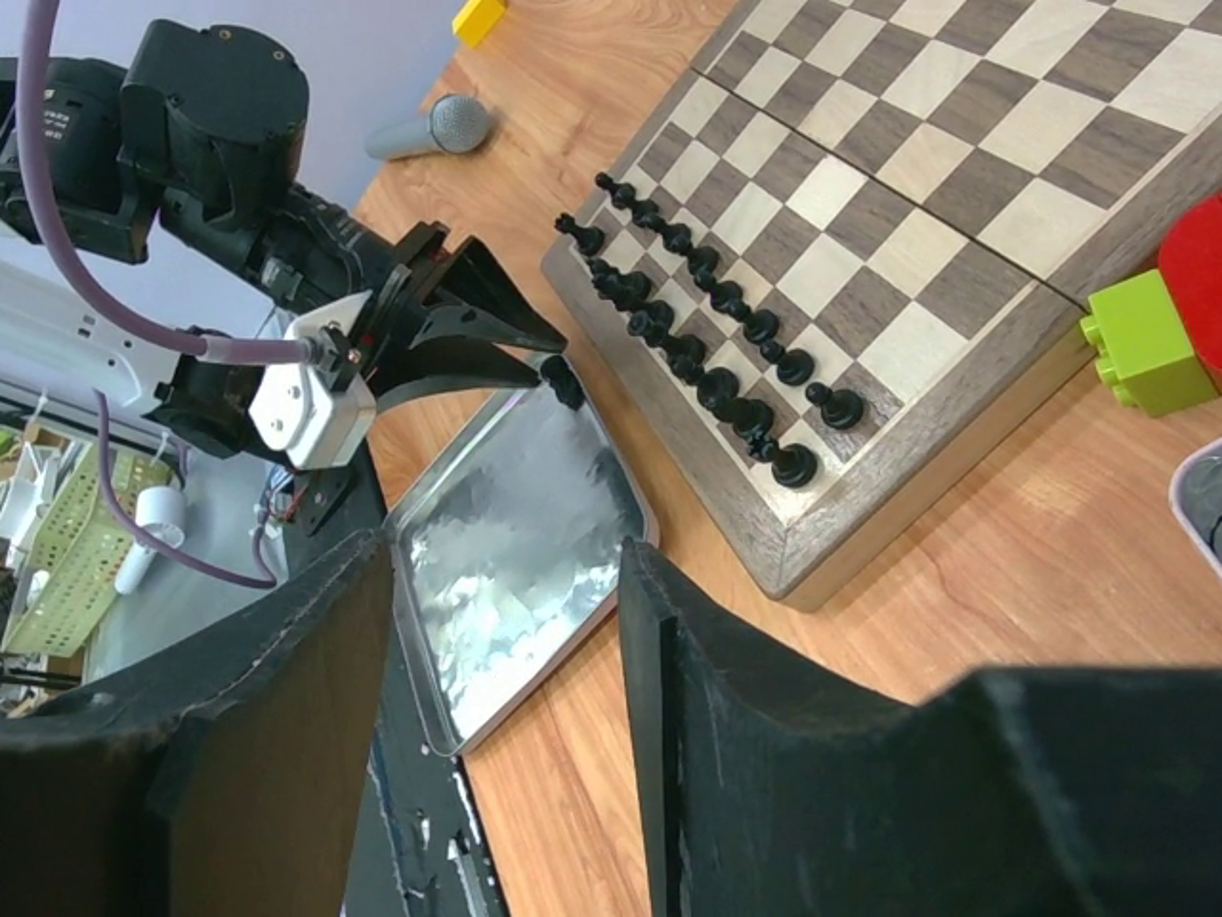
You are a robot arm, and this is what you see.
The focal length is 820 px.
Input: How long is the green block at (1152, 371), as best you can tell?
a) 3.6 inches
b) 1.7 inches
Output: b) 1.7 inches
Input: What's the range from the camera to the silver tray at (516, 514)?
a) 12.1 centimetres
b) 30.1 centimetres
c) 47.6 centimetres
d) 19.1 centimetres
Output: c) 47.6 centimetres
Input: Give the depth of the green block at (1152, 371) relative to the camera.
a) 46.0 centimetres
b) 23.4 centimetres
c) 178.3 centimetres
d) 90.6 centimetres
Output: b) 23.4 centimetres
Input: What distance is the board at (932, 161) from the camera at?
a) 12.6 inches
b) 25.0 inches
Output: a) 12.6 inches
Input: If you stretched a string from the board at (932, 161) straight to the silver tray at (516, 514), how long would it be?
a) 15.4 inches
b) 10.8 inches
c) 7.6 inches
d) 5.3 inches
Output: b) 10.8 inches
